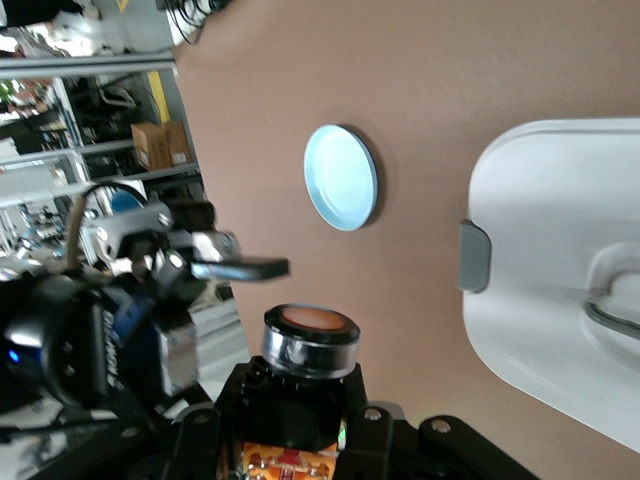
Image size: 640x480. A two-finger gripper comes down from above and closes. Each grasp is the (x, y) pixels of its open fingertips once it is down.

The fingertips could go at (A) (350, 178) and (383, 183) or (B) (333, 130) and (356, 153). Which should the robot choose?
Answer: A

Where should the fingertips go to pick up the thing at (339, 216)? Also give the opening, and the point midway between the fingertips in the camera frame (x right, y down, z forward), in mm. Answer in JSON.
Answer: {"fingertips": [[346, 191], [357, 233]], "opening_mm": 77, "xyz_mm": [53, -52, 692]}

